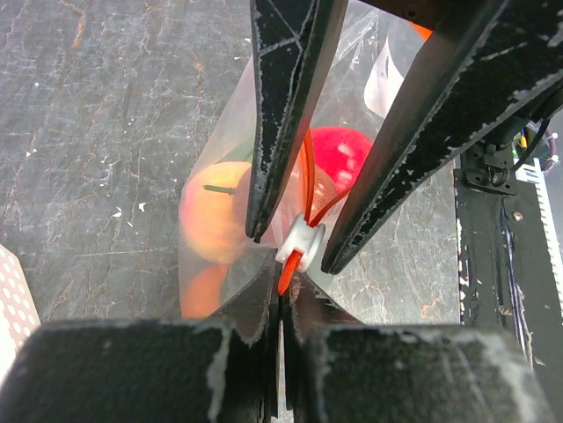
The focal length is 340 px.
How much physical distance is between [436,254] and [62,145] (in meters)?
0.439

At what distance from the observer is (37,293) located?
305 mm

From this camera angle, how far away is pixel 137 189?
37.0 centimetres

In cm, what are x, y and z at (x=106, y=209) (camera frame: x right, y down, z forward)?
(-18.7, -0.2, 35.4)

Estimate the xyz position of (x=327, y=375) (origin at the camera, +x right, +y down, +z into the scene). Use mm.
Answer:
(4, 15, 31)

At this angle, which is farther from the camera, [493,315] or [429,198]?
[429,198]

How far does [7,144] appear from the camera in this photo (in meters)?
0.375

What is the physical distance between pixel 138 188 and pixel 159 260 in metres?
0.089

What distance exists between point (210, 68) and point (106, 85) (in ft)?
0.448

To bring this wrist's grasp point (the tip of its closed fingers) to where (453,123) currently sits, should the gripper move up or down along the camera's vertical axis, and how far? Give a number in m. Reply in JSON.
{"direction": "up", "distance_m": 0.036}

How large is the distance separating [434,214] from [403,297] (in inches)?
4.57

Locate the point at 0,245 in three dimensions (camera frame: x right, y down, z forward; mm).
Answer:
(-245, 29, 290)

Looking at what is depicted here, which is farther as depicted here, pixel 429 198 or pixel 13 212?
pixel 429 198

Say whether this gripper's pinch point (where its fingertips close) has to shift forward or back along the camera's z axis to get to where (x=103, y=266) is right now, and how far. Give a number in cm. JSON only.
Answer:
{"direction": "forward", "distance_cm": 17.6}

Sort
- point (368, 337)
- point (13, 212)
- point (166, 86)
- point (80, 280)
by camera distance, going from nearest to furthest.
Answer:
point (368, 337) < point (80, 280) < point (13, 212) < point (166, 86)

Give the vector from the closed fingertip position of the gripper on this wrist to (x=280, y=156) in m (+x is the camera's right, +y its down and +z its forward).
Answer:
(0.001, -0.032, -0.067)

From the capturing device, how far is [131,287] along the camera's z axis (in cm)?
31.9

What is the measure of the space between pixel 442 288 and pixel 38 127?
486mm

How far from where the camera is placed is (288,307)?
0.284 ft

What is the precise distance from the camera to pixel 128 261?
33.1cm

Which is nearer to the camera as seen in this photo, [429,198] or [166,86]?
[429,198]

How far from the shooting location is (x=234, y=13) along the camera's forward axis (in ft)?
1.796

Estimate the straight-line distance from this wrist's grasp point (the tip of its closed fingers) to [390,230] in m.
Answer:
0.267

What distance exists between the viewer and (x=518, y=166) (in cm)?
45.8

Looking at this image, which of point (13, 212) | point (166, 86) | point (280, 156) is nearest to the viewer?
point (280, 156)

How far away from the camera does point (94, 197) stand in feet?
1.175

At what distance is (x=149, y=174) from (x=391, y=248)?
280 mm
